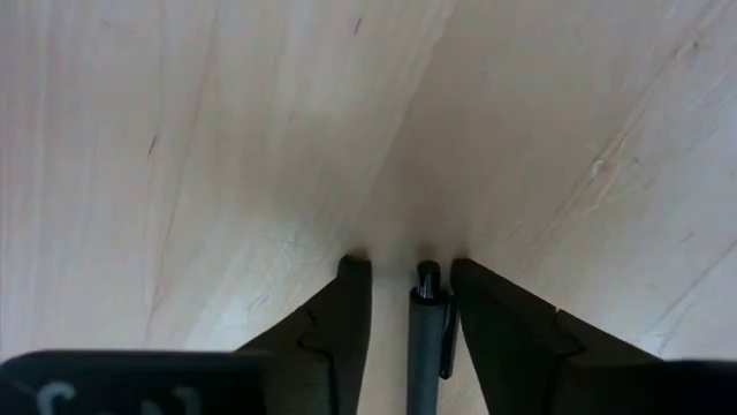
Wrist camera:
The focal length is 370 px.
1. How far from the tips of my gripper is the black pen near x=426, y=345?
approx. 2.0 centimeters
